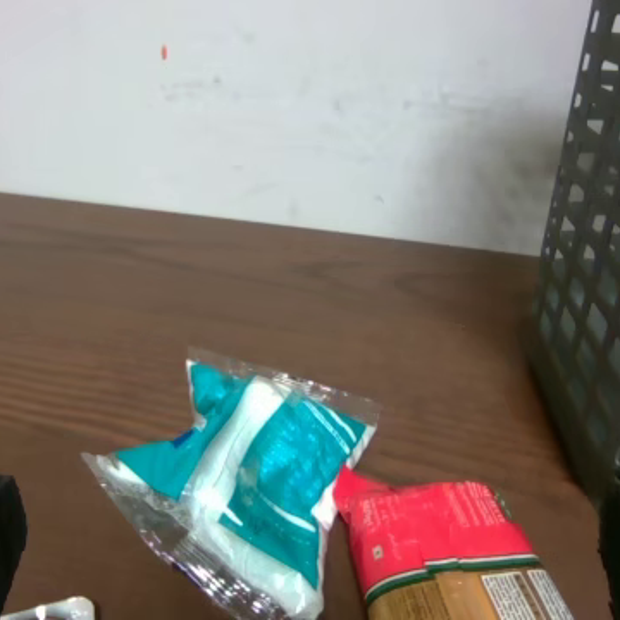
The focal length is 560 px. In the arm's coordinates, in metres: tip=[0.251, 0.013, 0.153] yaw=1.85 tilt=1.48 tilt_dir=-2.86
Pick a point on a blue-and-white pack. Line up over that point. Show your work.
Blue-and-white pack: at (221, 491)
Spot straight below the gripper: below the picture
Error right in the picture ≈ -0.019 m
Error up in the picture ≈ 0.093 m
Picture right, in the arm's axes = (cos(yaw), sin(yaw)) = (cos(1.85), sin(1.85)) = (-0.276, 0.961)
Picture up, in the arm's axes = (-sin(yaw), cos(yaw)) = (-0.961, -0.276)
Move = error right × picture right + error up × picture up = -0.019 × (-0.276, 0.961) + 0.093 × (-0.961, -0.276) = (-0.084, -0.044) m
Goal = tip + move = (0.251, 0.013) + (-0.084, -0.044) = (0.167, -0.031) m
Length of the move = √((-0.084)² + (-0.044)²) = 0.095 m
Lined up to begin with (within 0.02 m)? 0.095 ≥ 0.02, so no
